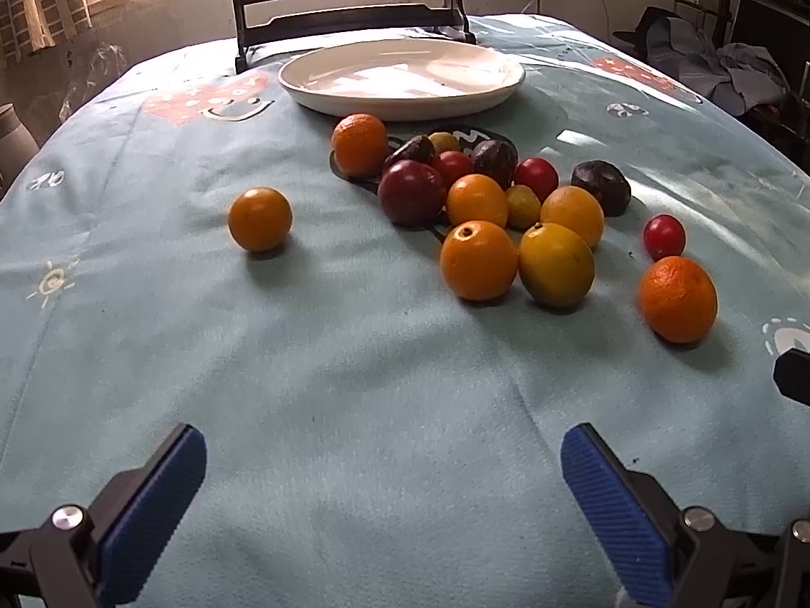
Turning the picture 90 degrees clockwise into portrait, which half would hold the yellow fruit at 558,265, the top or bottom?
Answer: bottom
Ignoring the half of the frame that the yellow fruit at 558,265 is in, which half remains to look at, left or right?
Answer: left
